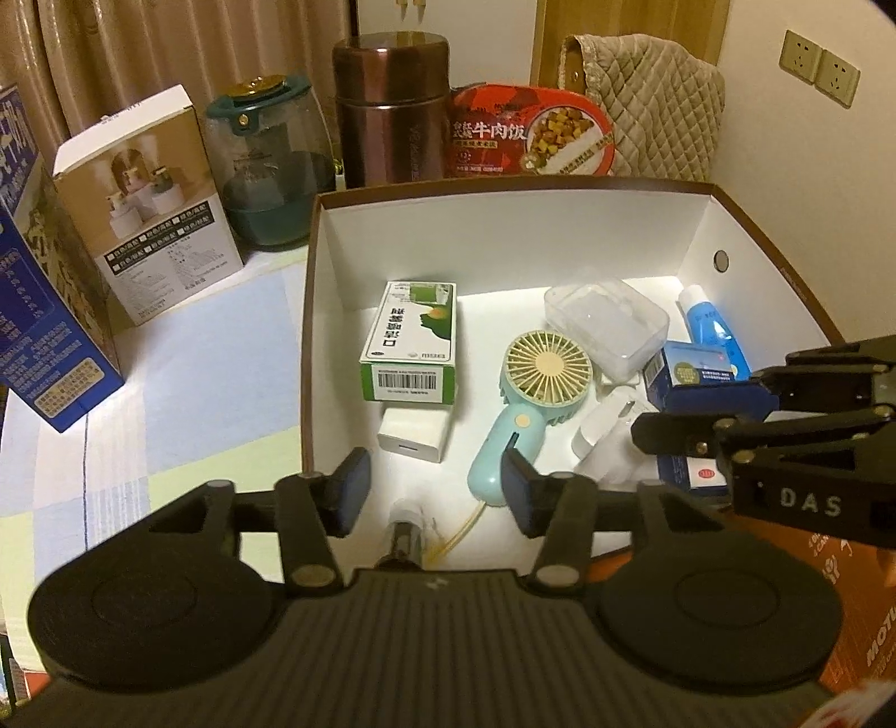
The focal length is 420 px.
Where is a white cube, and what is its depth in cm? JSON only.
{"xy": [411, 440], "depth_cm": 25.2}
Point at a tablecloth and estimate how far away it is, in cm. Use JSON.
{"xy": [196, 392], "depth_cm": 30.0}
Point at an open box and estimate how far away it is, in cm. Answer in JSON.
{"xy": [560, 223], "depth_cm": 30.8}
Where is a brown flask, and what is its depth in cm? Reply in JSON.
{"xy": [391, 106], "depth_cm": 32.2}
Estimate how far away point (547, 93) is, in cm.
38.6
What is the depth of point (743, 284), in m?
0.285
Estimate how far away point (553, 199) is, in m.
0.289
